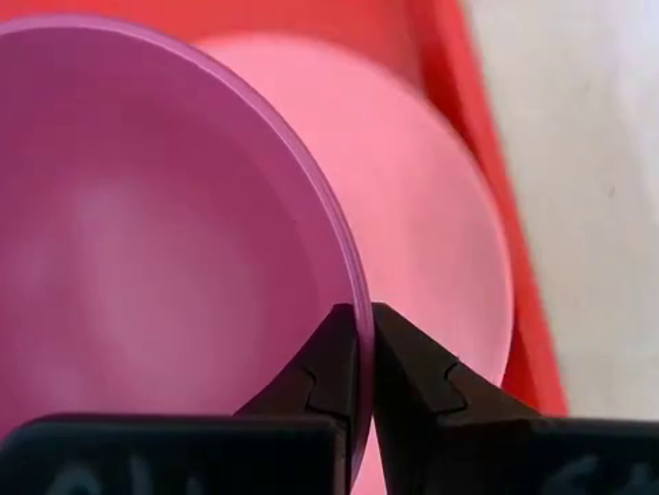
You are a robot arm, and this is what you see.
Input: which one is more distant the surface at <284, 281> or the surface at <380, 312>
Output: surface at <284, 281>
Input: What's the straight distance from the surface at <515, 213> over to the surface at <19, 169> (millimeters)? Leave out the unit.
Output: 184
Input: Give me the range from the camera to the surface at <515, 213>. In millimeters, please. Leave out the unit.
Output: 194
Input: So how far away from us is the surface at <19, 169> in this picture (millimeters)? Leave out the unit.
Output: 124
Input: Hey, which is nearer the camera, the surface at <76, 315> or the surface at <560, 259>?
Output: surface at <76, 315>
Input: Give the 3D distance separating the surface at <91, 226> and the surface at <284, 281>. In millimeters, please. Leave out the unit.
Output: 65
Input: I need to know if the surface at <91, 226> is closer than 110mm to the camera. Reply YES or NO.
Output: NO.
